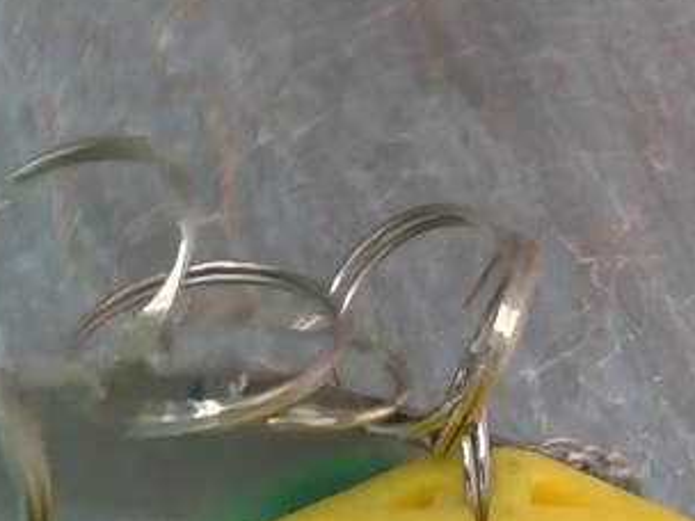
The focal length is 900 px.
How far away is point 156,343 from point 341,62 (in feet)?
0.376

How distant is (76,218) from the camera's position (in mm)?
234

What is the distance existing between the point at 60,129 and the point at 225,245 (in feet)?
0.168

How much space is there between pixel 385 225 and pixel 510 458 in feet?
0.605

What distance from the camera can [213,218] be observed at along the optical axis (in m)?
0.251

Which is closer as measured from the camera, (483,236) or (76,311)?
(76,311)

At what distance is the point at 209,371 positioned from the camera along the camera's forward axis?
9.01 inches

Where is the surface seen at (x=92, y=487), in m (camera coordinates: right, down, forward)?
(-0.055, 0.049, 0.213)

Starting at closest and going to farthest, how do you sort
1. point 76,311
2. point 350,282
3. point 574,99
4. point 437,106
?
point 76,311 → point 350,282 → point 437,106 → point 574,99

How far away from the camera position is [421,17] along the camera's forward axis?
12.48 inches

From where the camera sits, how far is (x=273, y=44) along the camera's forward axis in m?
0.283

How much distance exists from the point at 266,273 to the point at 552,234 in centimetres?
11.1

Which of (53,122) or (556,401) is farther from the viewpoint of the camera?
(556,401)

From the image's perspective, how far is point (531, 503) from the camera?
8.0 centimetres

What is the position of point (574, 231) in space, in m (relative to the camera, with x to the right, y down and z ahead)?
(0.081, -0.010, 0.311)

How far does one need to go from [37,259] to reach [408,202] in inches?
4.29

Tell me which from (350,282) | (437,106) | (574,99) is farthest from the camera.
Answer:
(574,99)

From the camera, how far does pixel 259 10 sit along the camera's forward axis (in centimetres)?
28.4

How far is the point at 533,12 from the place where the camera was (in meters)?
0.347

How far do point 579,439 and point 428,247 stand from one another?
0.076 meters

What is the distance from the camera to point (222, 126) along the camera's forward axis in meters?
0.263

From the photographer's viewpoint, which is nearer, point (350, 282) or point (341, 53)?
point (350, 282)

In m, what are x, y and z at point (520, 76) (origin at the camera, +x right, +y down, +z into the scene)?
(0.065, -0.069, 0.329)
